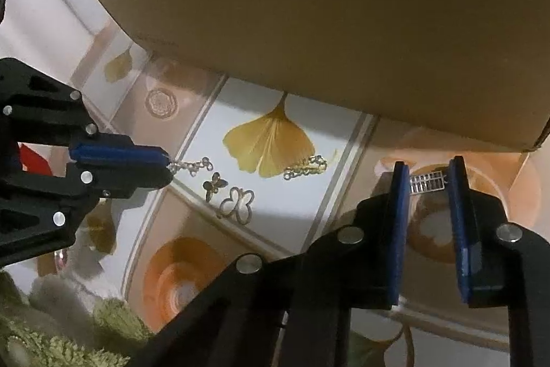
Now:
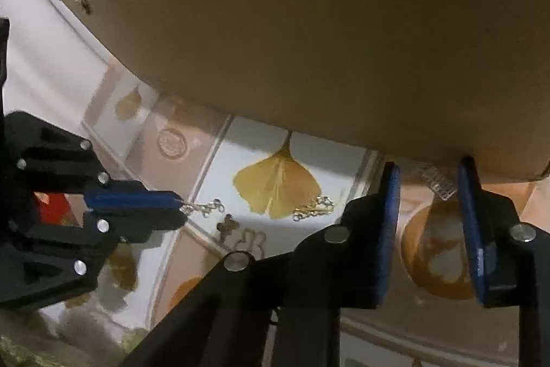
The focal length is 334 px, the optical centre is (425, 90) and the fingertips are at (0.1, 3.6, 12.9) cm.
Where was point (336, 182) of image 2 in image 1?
[329, 142]
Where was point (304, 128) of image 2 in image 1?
[299, 91]
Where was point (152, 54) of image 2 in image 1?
[151, 10]
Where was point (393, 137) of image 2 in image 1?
[391, 101]
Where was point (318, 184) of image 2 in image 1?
[312, 144]
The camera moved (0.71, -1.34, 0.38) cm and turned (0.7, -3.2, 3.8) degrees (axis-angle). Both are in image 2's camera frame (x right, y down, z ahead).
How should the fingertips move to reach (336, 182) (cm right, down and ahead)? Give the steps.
In image 1: (329, 142)
Lens distortion: too large to triangulate
Estimated depth ~ 14.1 cm
Right of the camera ~ -4.0 cm
Down from the camera ~ 4.1 cm
From the fingertips = (right, down, depth) - fingertips = (-4.0, 4.1, 14.1) - (0.1, 3.6, 12.9) = (-4.1, 0.5, 1.2) cm
Would closing now pinch that exact spot? maybe
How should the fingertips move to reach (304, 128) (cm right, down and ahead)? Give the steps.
In image 1: (299, 91)
Lens distortion: too large to triangulate
Estimated depth ~ 14.8 cm
Right of the camera ~ -5.7 cm
Down from the camera ~ 1.8 cm
From the fingertips = (right, down, depth) - fingertips = (-5.7, 1.8, 14.8) - (0.1, 3.6, 12.9) = (-5.8, -1.8, 1.9) cm
Would closing now pinch that exact spot? no
